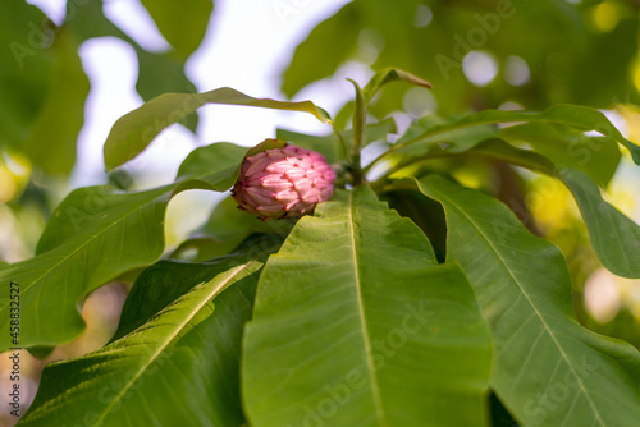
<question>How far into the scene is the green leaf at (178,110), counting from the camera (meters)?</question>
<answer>It's about 0.550 m away.</answer>
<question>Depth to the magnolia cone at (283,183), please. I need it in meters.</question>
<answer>Approximately 0.614 m.</answer>
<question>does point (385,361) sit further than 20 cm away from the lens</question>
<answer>Yep</answer>
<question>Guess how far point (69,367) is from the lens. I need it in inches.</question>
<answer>Its depth is about 21.3 in.</answer>
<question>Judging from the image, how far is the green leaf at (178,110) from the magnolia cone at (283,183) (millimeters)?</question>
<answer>Around 105 mm, point to point.</answer>
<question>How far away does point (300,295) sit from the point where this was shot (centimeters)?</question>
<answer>Close to 50.2 cm.</answer>
